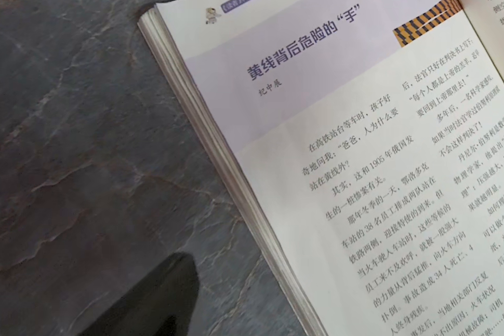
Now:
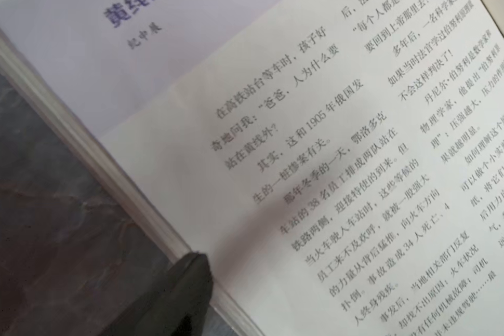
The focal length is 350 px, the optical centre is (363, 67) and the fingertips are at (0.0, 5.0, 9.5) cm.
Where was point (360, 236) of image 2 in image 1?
[401, 260]
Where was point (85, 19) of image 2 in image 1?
[235, 72]
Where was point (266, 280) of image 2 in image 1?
[328, 281]
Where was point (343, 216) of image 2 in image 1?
[390, 241]
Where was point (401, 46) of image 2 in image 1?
[443, 115]
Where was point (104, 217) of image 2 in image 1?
[224, 212]
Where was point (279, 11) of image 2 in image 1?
[360, 80]
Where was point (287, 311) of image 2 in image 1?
[340, 311]
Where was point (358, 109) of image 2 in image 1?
[408, 159]
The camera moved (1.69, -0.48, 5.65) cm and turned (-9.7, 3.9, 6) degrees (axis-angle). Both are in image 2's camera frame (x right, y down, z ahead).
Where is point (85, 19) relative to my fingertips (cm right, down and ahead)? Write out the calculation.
Match in image 1: (235, 72)
Lens distortion: small
With the camera's turn undone = (235, 72) rotated by (9.7, -3.9, -6) degrees = (204, 27)
Shift in x = 204 - 85 = 119 px
Pixels from centre = 204 - 363 = -159 px
Depth = (focal length × move right - pixels from centre × move ahead) / shift = (350 × 1.69 - (-159) × 5.65) / 119 = (591.5 - (-898.35)) / 119 = 1489.85 / 119 = 12.5 cm
Right of the camera = (x - centre x) × depth / focal length = (85 - 363) × 12.5 / 350 = -9.9 cm
Down from the camera = (y - centre y) × depth / focal length = (19 - 67) × 12.5 / 350 = -1.7 cm
Offset = (right, down, depth) - fingertips = (-9.9, -1.7, 12.5) - (0.0, 5.0, 9.5) = (-9.9, -6.7, 3.0) cm
Between the fingers? no
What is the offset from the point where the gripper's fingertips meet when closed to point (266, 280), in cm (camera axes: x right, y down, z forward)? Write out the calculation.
Match in image 1: (328, 281)
Lens distortion: small
With the camera's turn undone = (328, 281) rotated by (9.7, -3.9, -6) degrees = (326, 211)
Shift in y = 211 - 280 = -69 px
Pixels from centre = 211 - 67 = 144 px
Depth = (focal length × move down - pixels from centre × move ahead) / shift = (350 × (-0.48) - 144 × 5.65) / (-69) = (-168 - 813.6) / (-69) = -981.6 / (-69) = 14.2 cm
Right of the camera ≈ -4.0 cm
Down from the camera ≈ 8.1 cm
Offset = (right, down, depth) - fingertips = (-4.0, 8.1, 14.2) - (0.0, 5.0, 9.5) = (-4.0, 3.1, 4.7) cm
Between the fingers? no
